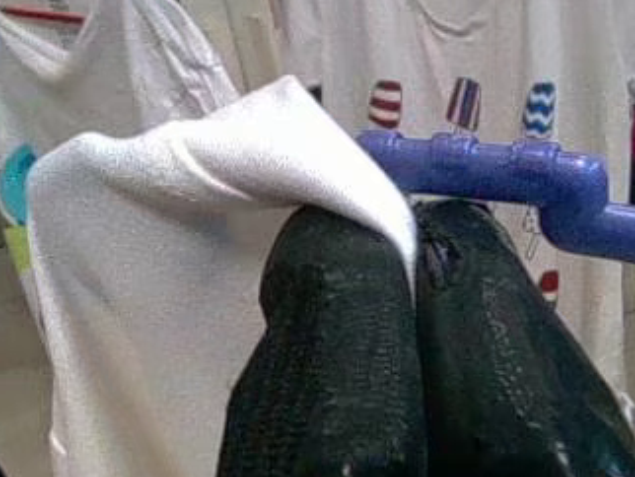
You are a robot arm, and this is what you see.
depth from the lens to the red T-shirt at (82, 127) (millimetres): not in this picture
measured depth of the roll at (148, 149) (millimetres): can't see any roll
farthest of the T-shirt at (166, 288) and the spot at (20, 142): spot at (20, 142)
